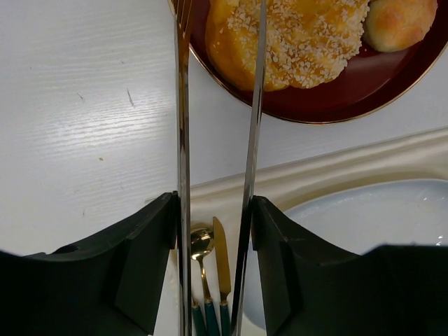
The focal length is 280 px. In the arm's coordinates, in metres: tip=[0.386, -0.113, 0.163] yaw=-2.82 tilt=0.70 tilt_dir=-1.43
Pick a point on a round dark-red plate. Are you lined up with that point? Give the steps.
Round dark-red plate: at (375, 78)
Spot straight below the gripper: (198, 159)
Error right in the picture ≈ 0.191 m
Error up in the picture ≈ 0.087 m
Picture right, in the arm's axes = (cos(yaw), sin(yaw)) = (cos(-2.82), sin(-2.82)) = (-0.949, -0.316)
Picture up, in the arm's axes = (-sin(yaw), cos(yaw)) = (0.316, -0.949)
Move = error right * picture right + error up * picture up = 0.191 * (-0.949, -0.316) + 0.087 * (0.316, -0.949) = (-0.154, -0.143) m
New position = tip + move = (0.386, -0.113) + (-0.154, -0.143) = (0.232, -0.256) m
Length of the move = sqrt((-0.154)^2 + (-0.143)^2) = 0.210 m
Lined up (within 0.02 m)? 0.210 >= 0.02, so no
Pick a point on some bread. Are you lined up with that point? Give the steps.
Bread: at (397, 24)
Spot straight below the gripper: (198, 159)
Error right in the picture ≈ 0.181 m
Error up in the picture ≈ 0.130 m
Picture right, in the arm's axes = (cos(yaw), sin(yaw)) = (cos(-2.82), sin(-2.82)) = (-0.949, -0.316)
Picture up, in the arm's axes = (-sin(yaw), cos(yaw)) = (0.316, -0.949)
Move = error right * picture right + error up * picture up = 0.181 * (-0.949, -0.316) + 0.130 * (0.316, -0.949) = (-0.131, -0.181) m
New position = tip + move = (0.386, -0.113) + (-0.131, -0.181) = (0.255, -0.294) m
Length of the move = sqrt((-0.131)^2 + (-0.181)^2) = 0.223 m
Lined up (within 0.02 m)? 0.223 >= 0.02, so no
